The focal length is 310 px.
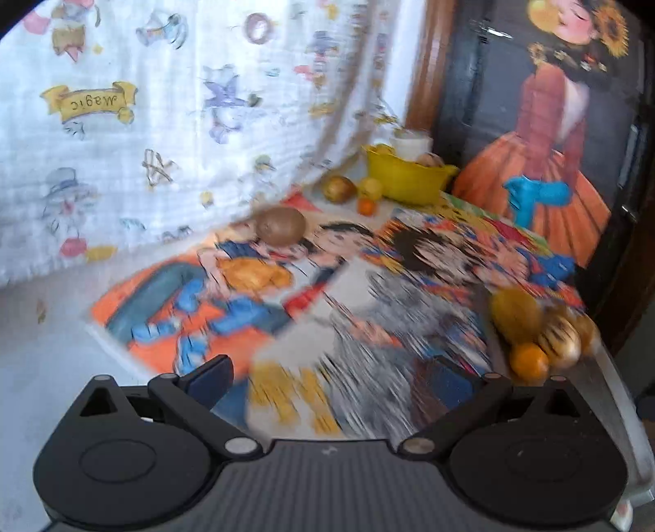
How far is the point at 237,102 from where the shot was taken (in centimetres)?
23.4

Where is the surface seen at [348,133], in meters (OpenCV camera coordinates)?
(0.032, -0.271, 0.500)

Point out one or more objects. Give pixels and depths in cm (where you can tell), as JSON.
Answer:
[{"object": "brown kiwi", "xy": [281, 226], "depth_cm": 34.2}, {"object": "metal tray", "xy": [614, 381]}, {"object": "comic-print mat", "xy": [229, 295], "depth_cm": 26.2}, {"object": "orange", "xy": [529, 360], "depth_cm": 22.7}, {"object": "greenish fruit", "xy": [516, 319], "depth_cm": 25.9}, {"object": "striped melon", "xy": [559, 340], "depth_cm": 23.1}]

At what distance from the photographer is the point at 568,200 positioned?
0.77 meters

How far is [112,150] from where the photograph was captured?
0.503ft

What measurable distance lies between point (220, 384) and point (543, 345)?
11.27 inches

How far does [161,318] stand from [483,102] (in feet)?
3.32

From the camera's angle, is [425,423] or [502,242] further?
[502,242]

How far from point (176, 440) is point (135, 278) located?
0.24 m

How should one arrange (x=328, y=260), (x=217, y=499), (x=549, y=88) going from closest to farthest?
(x=217, y=499)
(x=328, y=260)
(x=549, y=88)

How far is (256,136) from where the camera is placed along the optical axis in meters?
0.28

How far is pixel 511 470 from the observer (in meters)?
0.04

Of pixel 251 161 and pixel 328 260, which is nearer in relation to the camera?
pixel 251 161

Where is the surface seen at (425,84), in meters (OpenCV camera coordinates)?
(0.238, -0.500, 0.616)

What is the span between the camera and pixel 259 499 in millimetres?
43

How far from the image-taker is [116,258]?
7.88 inches

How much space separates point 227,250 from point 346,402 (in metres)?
0.23

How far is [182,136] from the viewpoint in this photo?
0.20m
